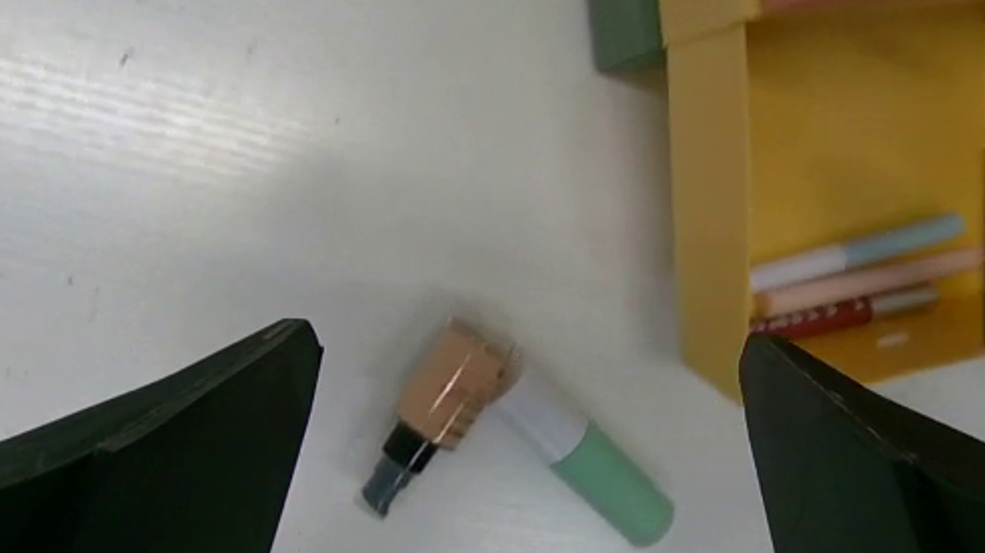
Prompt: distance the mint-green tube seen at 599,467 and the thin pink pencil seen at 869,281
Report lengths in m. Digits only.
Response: 0.157

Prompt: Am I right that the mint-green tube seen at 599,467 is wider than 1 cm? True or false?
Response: true

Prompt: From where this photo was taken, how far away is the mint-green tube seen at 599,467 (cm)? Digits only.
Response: 38.6

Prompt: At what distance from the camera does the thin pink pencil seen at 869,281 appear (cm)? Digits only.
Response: 36.7

